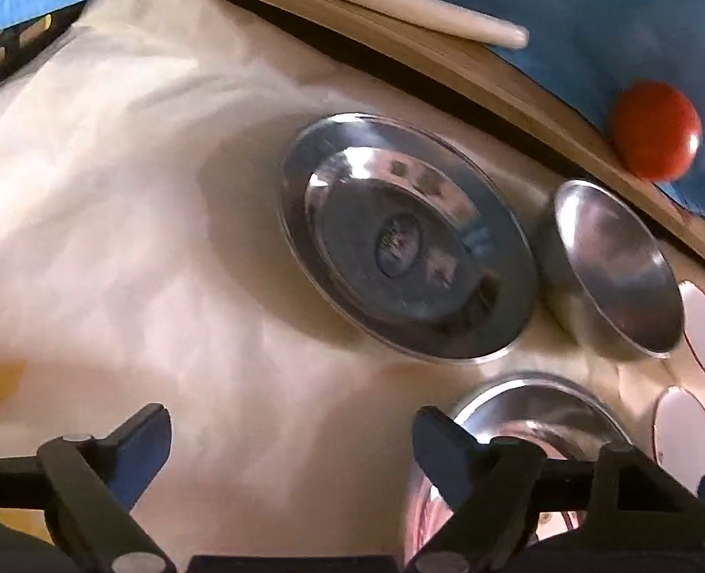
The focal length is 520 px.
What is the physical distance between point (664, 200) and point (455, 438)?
12.94 inches

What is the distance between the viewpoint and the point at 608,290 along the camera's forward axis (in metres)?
0.317

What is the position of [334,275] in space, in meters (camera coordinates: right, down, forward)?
(-0.009, -0.005, 0.256)

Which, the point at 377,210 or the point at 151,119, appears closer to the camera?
the point at 151,119

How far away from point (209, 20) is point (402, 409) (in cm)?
25.9

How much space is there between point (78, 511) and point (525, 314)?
251 mm

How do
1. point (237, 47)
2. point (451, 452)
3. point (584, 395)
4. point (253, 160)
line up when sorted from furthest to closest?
1. point (237, 47)
2. point (253, 160)
3. point (584, 395)
4. point (451, 452)

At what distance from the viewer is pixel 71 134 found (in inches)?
8.92

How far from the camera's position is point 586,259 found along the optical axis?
0.319 meters

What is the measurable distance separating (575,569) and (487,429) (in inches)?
6.59

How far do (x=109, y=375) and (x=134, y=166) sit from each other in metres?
0.112

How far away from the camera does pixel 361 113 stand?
30.3 centimetres

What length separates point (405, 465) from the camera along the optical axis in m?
0.219

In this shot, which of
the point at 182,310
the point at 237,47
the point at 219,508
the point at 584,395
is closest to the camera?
the point at 219,508

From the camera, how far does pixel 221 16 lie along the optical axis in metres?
0.294

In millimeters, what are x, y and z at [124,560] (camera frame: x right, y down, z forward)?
(-29, 37, 57)

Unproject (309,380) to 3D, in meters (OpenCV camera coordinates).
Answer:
(-0.018, 0.040, 0.222)

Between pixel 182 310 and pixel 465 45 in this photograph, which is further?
pixel 465 45

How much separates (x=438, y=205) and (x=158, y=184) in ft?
0.553

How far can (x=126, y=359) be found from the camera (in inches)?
7.44

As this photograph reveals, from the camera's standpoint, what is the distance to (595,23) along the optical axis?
0.315 metres

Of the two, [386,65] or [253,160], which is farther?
[386,65]

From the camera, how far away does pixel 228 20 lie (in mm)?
298
